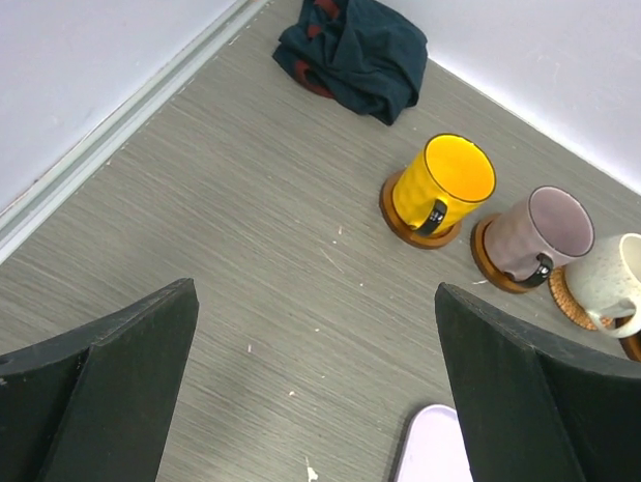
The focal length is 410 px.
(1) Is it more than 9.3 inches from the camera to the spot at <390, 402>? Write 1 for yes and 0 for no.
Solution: 1
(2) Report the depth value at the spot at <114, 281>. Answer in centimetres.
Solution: 36.2 centimetres from the camera.
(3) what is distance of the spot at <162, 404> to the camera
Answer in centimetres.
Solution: Roughly 11.7 centimetres.
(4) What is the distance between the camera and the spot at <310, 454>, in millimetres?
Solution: Estimated at 352 millimetres.
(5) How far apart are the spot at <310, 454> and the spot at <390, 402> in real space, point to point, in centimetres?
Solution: Best guess: 9.3 centimetres.
